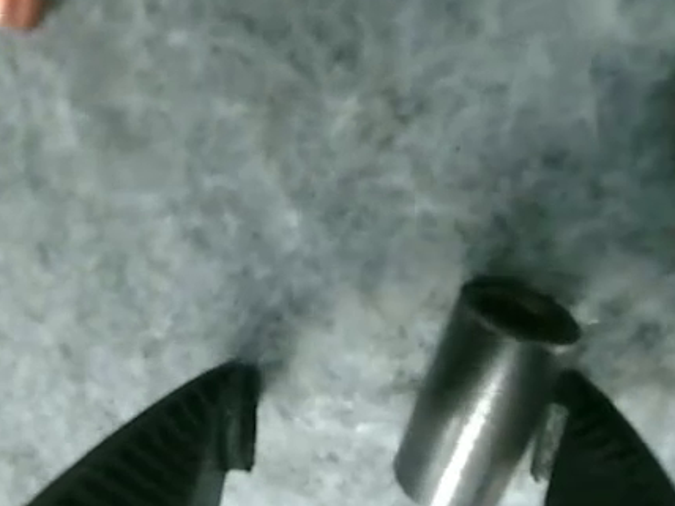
* **the short metal sleeve at (x=484, y=398) depth value:** 9.8 cm
* **camera depth of the surface at (x=182, y=357):** 11.3 cm
* **the surface at (x=111, y=295)-the surface at (x=19, y=27) closer to camera:** the surface at (x=19, y=27)
